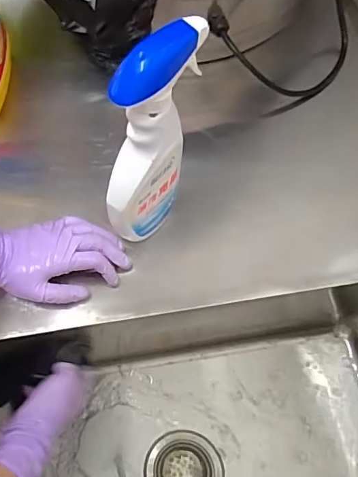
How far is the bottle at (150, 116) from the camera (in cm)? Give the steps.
Endpoints: (175, 19), (129, 242)
Physical size: about 22.2 cm
Apparent size = sqrt((175 - 129)^2 + (242 - 19)^2) = 228 px
Focal length: about 460 px
Depth = focal length * physical size / apparent size = 460 * 22.2 / 228 = 44.8 cm
